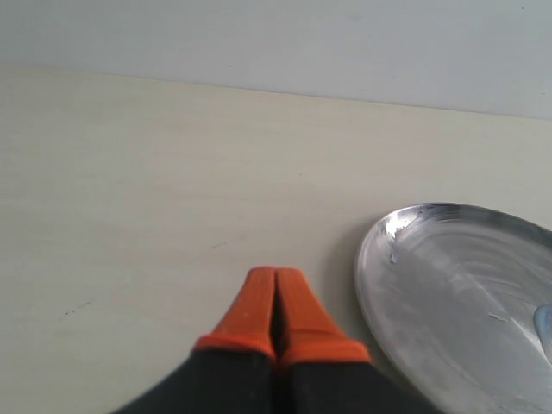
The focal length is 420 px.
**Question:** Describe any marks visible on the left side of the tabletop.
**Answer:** There is a short, thin dark mark on the otherwise plain, pale surface.

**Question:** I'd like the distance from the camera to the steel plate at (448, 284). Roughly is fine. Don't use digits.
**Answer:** Fourteen inches.

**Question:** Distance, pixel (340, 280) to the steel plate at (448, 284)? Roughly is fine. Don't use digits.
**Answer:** Four inches.

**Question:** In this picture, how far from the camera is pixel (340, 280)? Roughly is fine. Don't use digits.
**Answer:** Fourteen inches.

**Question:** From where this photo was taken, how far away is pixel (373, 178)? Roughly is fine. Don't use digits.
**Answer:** Nineteen inches.

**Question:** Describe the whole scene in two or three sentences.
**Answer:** A gripper with orange fingertips and a dark base reaches in from the bottom of the view over a pale tabletop. To its right is a round, shiny metal plate, cut off by the edge of the photo, with part of a bluish object on it. A plain, light grey surface runs across the top of the view behind the table.

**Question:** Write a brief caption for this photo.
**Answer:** Orange-tipped gripper beside a metal plate

